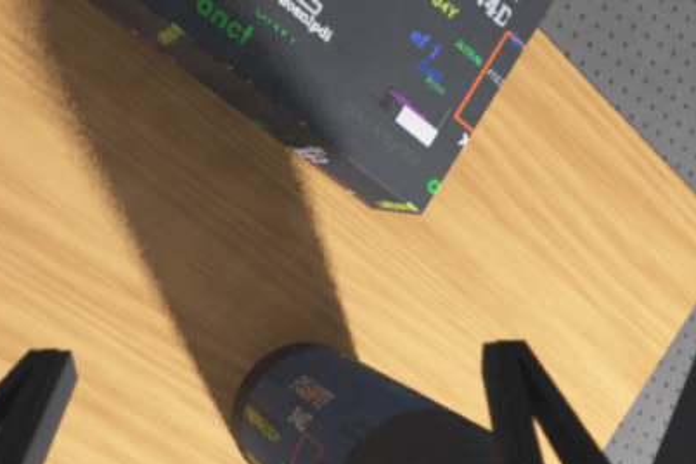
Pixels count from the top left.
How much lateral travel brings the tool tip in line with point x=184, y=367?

Estimate: 56 millimeters to the left.

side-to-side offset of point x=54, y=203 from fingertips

I'd say 95 millimeters to the left.

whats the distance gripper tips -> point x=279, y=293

Looks like 243 millimeters.

